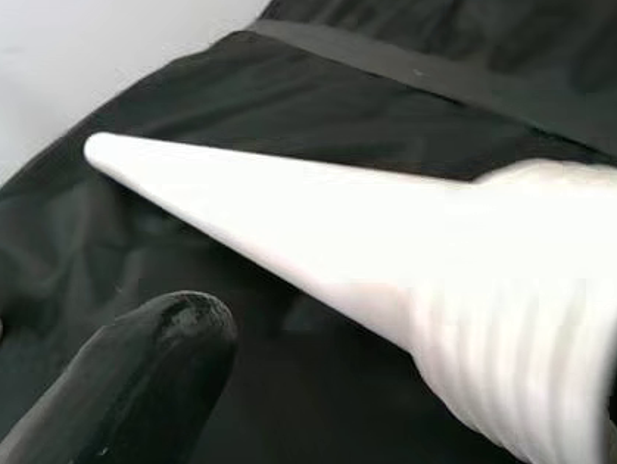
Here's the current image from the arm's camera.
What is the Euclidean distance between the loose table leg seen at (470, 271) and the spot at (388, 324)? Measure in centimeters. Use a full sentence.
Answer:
The 3D distance between the loose table leg seen at (470, 271) and the spot at (388, 324) comes to 3 cm.
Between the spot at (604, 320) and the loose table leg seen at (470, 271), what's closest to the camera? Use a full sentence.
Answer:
The spot at (604, 320) and the loose table leg seen at (470, 271) differ in depth, and the closer of them is the spot at (604, 320).
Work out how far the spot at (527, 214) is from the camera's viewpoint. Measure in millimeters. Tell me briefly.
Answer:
The spot at (527, 214) is at a depth of 87 mm.
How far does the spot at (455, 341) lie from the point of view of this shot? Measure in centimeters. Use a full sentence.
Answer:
The range from the camera to the spot at (455, 341) is 9 cm.
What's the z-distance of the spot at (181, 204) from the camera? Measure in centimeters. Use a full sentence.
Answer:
Measured from the camera, the spot at (181, 204) is 22 cm away.
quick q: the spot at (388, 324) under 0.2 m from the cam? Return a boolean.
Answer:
true
